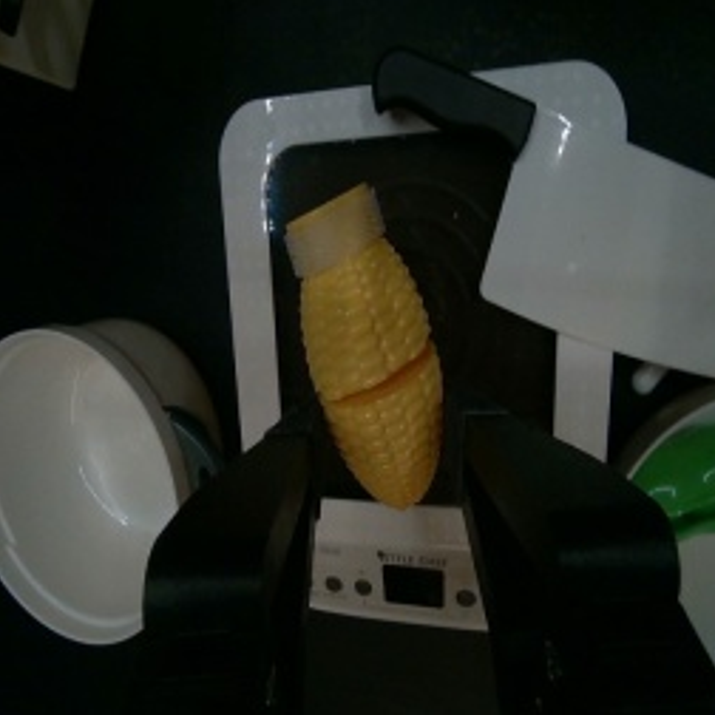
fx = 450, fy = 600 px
the stove at 574,89 depth from viewpoint (m): 0.15
direct distance the stove at 574,89–the spot at pixel 217,109 (m): 0.15
sensor-to-spot at pixel 217,109 distance (m): 0.20
the white bowl at 83,463 depth (from camera) (m): 0.25
deeper of the spot at pixel 682,441 and the spot at pixel 143,256: spot at pixel 143,256
the spot at pixel 253,619 depth estimate (m): 0.07
camera-nearest of the spot at pixel 520,273 and the spot at pixel 38,412: spot at pixel 520,273
viewer distance to the spot at pixel 455,665 (m): 0.22
